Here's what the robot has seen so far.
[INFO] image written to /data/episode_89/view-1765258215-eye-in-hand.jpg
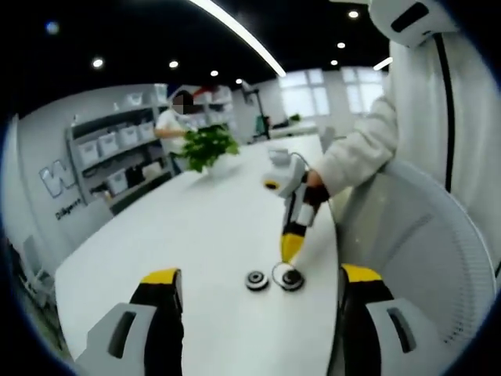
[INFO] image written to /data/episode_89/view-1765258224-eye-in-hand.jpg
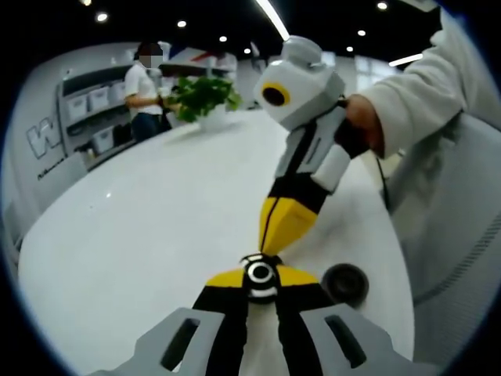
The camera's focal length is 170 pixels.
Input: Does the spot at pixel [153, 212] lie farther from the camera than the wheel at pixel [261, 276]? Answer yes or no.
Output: Yes
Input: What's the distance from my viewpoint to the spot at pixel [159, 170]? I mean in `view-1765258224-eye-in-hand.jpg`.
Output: I'd say 0.39 metres.
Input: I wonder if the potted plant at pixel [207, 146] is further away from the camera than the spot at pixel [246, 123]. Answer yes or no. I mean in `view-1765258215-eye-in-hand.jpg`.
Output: No
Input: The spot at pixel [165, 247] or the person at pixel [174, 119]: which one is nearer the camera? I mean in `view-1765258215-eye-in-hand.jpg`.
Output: The spot at pixel [165, 247] is the nearer one.
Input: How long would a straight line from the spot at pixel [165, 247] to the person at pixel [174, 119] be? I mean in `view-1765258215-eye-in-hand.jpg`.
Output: It comes to 1.47 metres.
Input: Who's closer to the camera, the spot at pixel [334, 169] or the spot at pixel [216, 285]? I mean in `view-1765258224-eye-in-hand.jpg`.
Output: The spot at pixel [216, 285] is closer to the camera.
